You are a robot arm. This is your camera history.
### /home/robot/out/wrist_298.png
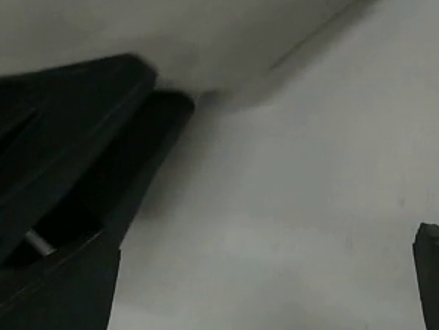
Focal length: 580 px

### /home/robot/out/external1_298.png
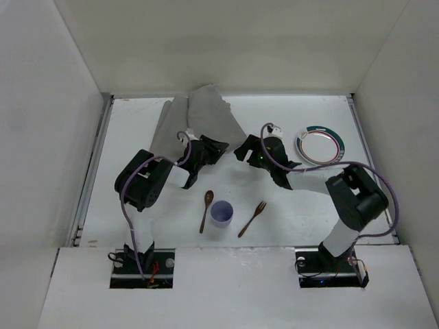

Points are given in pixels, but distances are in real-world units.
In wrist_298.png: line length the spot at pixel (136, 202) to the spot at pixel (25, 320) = 12 centimeters
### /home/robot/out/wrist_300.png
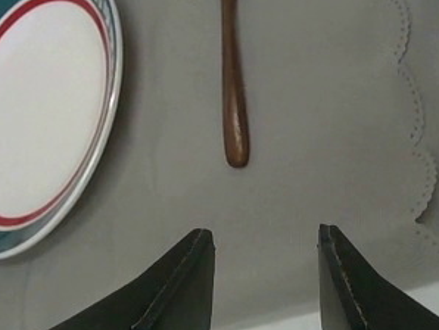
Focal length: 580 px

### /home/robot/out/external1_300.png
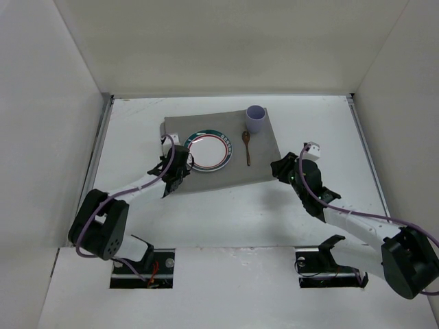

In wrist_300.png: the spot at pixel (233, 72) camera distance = 30 centimeters
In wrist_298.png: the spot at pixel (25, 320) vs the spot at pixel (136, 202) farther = The spot at pixel (136, 202)
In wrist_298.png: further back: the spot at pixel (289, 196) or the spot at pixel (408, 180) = The spot at pixel (289, 196)
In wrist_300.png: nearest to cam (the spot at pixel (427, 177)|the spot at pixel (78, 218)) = The spot at pixel (427, 177)
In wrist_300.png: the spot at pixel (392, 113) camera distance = 24 centimeters
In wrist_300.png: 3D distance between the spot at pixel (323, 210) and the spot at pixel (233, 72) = 9 centimeters
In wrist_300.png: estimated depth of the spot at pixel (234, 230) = 28 centimeters
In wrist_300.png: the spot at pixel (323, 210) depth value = 26 centimeters
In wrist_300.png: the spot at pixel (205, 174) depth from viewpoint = 30 centimeters
